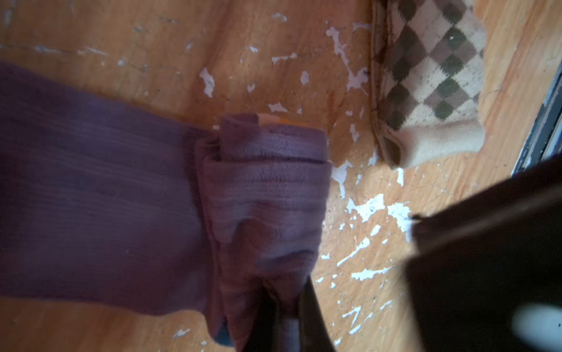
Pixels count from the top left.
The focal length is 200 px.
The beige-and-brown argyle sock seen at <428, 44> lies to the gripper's right.
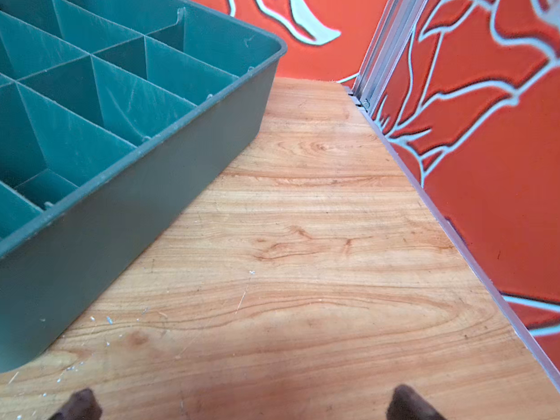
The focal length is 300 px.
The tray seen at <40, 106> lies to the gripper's left.
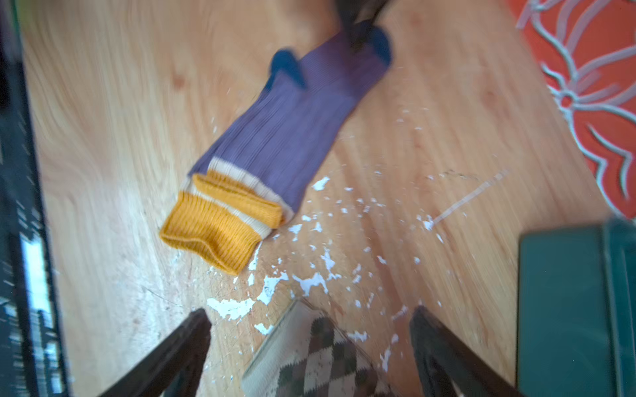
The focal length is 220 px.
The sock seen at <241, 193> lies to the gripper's left.
